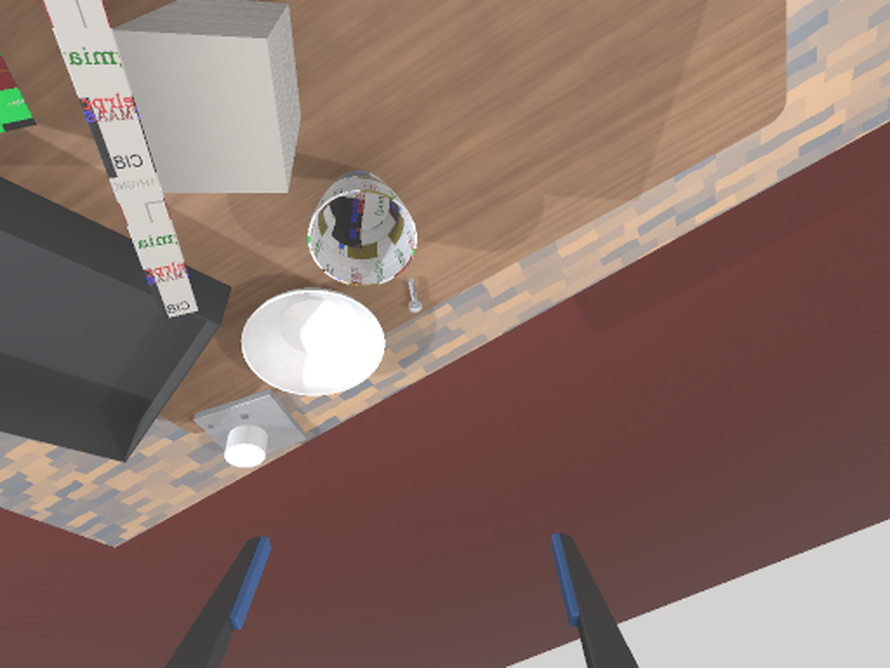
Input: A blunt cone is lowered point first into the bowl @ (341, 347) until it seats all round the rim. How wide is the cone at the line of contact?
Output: 11.3 centimeters
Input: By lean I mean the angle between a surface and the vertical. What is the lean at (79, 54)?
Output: 69°
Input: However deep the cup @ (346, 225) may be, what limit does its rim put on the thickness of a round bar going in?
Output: 6.7 centimeters
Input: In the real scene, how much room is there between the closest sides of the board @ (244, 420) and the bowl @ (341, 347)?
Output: 3.7 centimeters
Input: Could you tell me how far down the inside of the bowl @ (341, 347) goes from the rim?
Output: 2.6 centimeters
